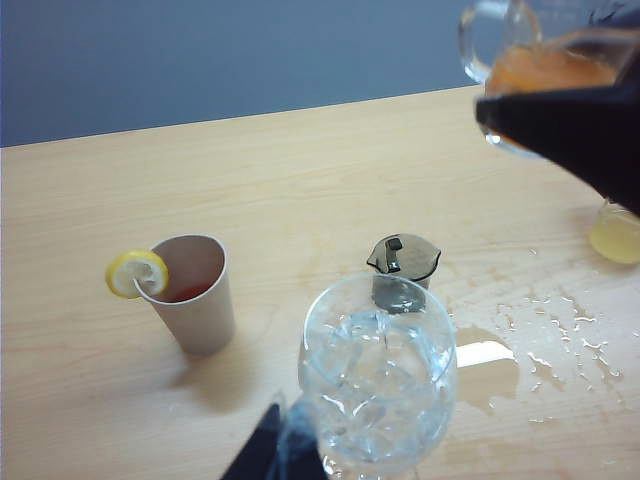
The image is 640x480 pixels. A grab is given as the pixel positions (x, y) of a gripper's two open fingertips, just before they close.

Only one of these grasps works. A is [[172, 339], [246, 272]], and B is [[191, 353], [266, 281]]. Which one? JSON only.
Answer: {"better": "A", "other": "slips"}

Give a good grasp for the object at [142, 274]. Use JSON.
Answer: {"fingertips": [[168, 335], [239, 263]]}

